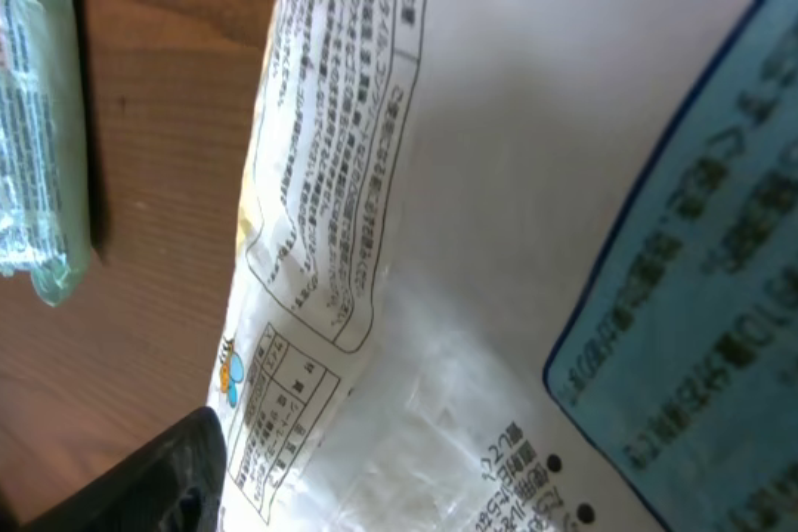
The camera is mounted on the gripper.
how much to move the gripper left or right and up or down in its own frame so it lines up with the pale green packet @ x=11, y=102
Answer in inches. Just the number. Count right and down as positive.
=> (-4.9, -2.2)
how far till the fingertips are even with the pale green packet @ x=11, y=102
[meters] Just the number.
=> 0.084
